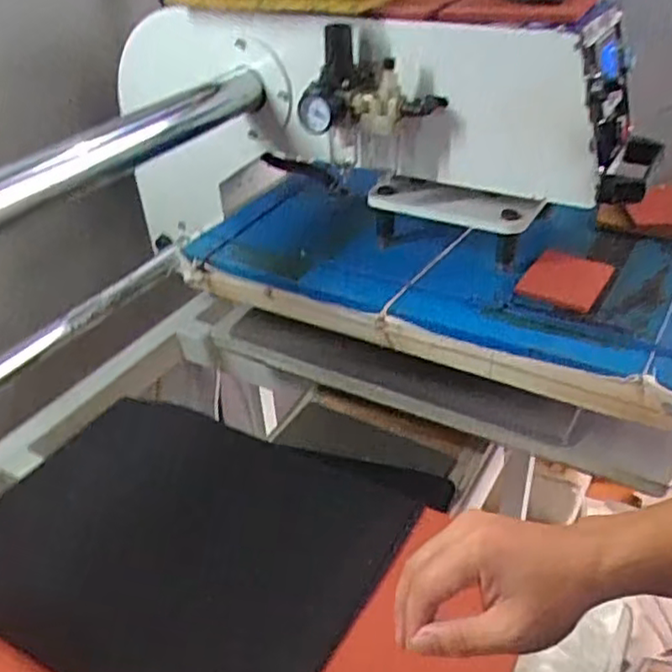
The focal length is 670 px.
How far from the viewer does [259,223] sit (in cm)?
89.8

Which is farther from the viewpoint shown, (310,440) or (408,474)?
(310,440)

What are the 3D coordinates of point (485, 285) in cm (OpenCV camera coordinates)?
(16.1, -5.4, 71.8)

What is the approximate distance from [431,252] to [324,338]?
0.561 feet

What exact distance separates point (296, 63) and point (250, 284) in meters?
0.255

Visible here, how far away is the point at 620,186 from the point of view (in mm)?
651

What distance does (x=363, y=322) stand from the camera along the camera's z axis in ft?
2.420

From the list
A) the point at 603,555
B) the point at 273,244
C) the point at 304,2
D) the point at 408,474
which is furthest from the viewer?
the point at 273,244

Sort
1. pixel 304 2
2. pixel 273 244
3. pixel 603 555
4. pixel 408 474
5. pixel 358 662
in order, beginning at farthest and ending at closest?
pixel 273 244
pixel 408 474
pixel 304 2
pixel 358 662
pixel 603 555

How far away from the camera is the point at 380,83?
65.5 centimetres

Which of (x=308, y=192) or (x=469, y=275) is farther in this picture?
(x=308, y=192)

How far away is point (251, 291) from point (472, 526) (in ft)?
1.564

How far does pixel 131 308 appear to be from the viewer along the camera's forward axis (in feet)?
3.526

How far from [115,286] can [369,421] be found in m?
0.393

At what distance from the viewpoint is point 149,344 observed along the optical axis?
112.5 centimetres

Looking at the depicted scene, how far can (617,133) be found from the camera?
2.289 ft

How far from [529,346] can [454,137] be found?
9.20 inches

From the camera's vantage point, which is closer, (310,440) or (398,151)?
(398,151)

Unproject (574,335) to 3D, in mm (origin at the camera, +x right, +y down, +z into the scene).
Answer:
(232, 0, 654)

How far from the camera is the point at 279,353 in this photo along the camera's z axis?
2.904ft

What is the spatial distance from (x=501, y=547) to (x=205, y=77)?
2.436 feet

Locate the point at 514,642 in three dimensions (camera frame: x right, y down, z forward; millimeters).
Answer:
(102, 175, 383)

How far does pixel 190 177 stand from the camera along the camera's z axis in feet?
3.037
